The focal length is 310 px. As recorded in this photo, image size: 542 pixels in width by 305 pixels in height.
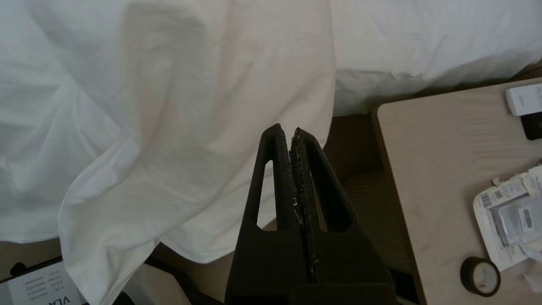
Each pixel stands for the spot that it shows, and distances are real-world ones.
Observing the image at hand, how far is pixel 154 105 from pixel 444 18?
0.464 meters

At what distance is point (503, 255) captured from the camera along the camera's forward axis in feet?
1.654

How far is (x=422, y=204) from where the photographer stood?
0.501 meters

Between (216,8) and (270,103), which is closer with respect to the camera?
(216,8)

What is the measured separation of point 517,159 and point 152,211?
0.614 metres

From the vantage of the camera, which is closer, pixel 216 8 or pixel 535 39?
pixel 216 8

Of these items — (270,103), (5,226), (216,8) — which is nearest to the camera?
(216,8)

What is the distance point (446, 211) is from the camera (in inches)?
19.98

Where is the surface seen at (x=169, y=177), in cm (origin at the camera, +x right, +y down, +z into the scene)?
(-9.9, 2.5, 29.9)

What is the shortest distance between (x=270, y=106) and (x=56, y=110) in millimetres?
253

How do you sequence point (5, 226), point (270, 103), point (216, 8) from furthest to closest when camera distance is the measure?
1. point (5, 226)
2. point (270, 103)
3. point (216, 8)

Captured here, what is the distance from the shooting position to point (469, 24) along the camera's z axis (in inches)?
19.16

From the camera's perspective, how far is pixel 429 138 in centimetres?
52.3

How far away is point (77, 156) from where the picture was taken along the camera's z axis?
36.3 centimetres

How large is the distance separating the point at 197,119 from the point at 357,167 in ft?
2.758

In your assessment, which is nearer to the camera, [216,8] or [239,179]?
[216,8]

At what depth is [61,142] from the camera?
354 mm

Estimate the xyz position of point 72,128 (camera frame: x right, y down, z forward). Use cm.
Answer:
(-22.6, -2.8, 34.5)

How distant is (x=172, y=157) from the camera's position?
0.281m

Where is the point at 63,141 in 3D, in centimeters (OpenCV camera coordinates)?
(-24.3, -1.2, 35.4)

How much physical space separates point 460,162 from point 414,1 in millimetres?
277

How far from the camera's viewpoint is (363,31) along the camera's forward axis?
449 millimetres

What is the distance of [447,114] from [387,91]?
0.358 feet
